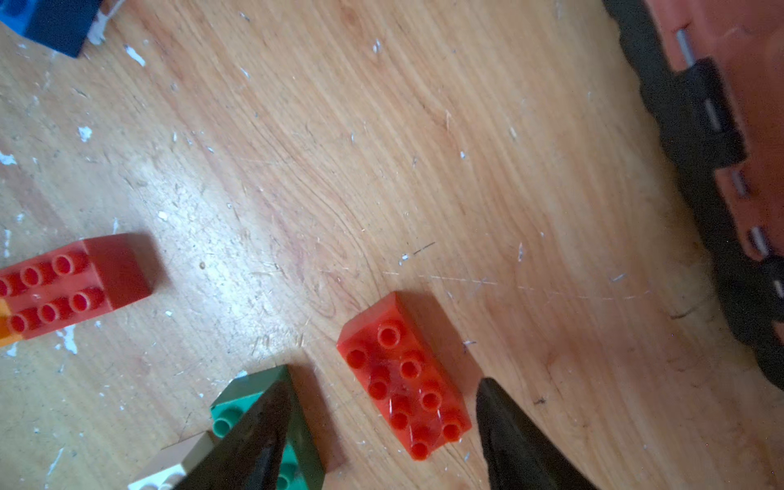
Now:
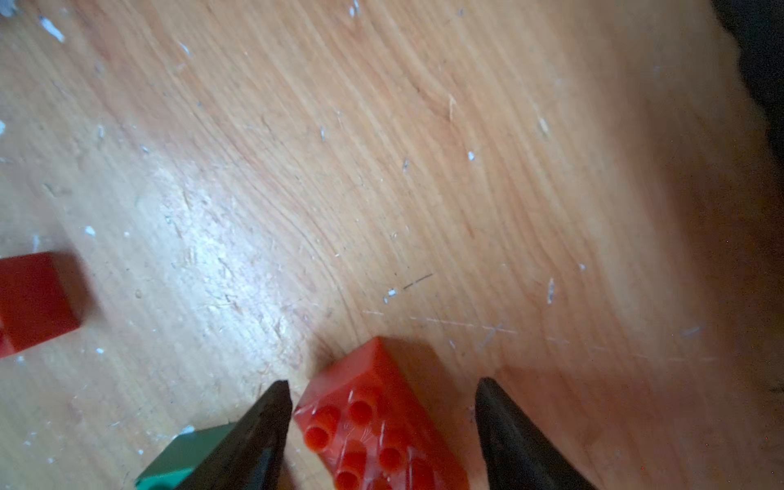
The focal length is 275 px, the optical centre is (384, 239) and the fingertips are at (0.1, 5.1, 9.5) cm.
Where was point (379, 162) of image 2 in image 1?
[395, 159]
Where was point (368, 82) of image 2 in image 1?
[386, 100]
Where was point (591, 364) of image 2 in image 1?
[549, 304]
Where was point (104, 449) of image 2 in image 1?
[170, 395]
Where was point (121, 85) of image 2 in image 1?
[192, 100]
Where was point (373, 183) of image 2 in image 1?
[391, 175]
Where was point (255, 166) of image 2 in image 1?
[300, 163]
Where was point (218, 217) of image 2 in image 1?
[269, 202]
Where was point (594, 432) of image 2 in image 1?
[553, 355]
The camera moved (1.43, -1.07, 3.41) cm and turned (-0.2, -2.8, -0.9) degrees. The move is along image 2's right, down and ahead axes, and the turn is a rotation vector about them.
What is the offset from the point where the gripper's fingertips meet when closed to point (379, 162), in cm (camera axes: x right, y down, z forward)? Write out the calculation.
Match in image 1: (395, 159)
Lens distortion: small
With the camera's turn undone = (395, 159) rotated by (0.2, 2.8, 0.9) degrees = (410, 158)
Disparity in x = 410 - 379 = 31 px
Pixels from centre = 410 - 384 = 26 px
Depth = (focal length · move right - pixels from centre · move ahead) / disparity = (275 · 1.43 - 26 · 3.41) / 31 = (393.25 - 88.66) / 31 = 304.59 / 31 = 9.8 cm
Right of the camera = (x - centre x) · depth / focal length = (379 - 384) · 9.8 / 275 = -0.2 cm
Down from the camera = (y - centre y) · depth / focal length = (162 - 239) · 9.8 / 275 = -2.7 cm
Offset = (right, down, depth) - fingertips = (-0.2, -2.7, 9.8) - (0.1, 5.1, 9.5) = (-0.3, -7.8, 0.3) cm
If I closed now, would that point be between the fingertips? no
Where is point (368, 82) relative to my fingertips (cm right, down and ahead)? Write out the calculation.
Match in image 1: (386, 100)
Lens distortion: small
With the camera's turn undone = (386, 100) rotated by (0.2, 2.8, 0.9) degrees = (402, 99)
Disparity in x = 402 - 368 = 34 px
Pixels from centre = 402 - 384 = 18 px
Depth = (focal length · move right - pixels from centre · move ahead) / disparity = (275 · 1.43 - 18 · 3.41) / 34 = (393.25 - 61.38) / 34 = 331.87 / 34 = 9.8 cm
Right of the camera ≈ -0.6 cm
Down from the camera ≈ -5.2 cm
Offset = (right, down, depth) - fingertips = (-0.6, -5.2, 9.8) - (0.1, 5.1, 9.5) = (-0.7, -10.3, 0.3) cm
If I closed now, would that point be between the fingertips? no
